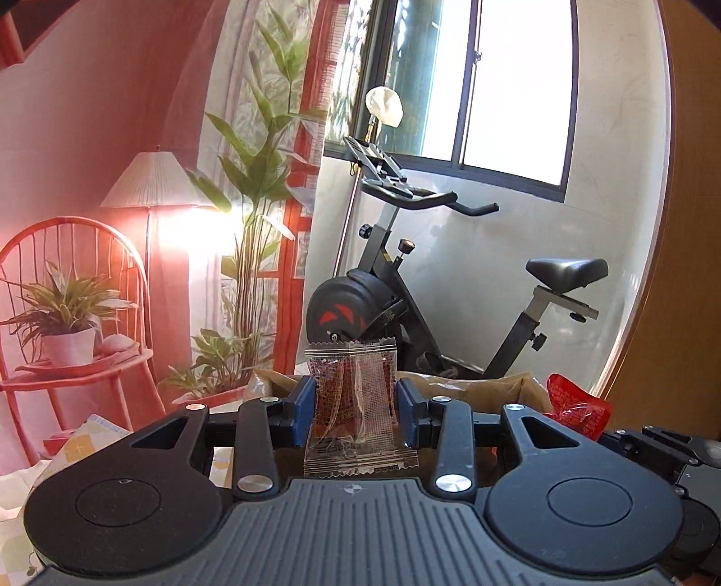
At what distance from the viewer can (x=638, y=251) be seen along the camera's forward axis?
2.595 feet

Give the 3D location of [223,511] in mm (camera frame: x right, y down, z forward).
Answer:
(-24, 38, 51)

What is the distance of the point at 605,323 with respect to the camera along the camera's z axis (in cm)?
90.5

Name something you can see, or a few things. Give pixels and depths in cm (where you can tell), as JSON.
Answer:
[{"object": "clear snack packet", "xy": [354, 406]}, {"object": "exercise bike", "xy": [410, 306], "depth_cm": 112.8}, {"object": "cardboard box", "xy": [487, 388], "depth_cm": 33.0}]

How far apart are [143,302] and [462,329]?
3.694 ft

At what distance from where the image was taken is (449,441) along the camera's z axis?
0.254ft

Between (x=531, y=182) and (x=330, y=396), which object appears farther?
(x=531, y=182)

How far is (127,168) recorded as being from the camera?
541 millimetres

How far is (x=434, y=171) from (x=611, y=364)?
1.088 m

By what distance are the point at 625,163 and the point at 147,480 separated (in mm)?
1300

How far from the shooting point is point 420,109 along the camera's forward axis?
57.02 inches

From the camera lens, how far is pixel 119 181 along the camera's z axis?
1.771 ft

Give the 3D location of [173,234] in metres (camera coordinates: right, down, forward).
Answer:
(-0.414, -0.166, 0.686)

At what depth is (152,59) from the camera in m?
0.469

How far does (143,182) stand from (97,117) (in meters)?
0.188

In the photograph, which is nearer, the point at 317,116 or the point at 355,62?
the point at 317,116

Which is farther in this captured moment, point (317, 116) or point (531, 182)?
point (531, 182)

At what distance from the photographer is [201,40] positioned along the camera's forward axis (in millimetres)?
523
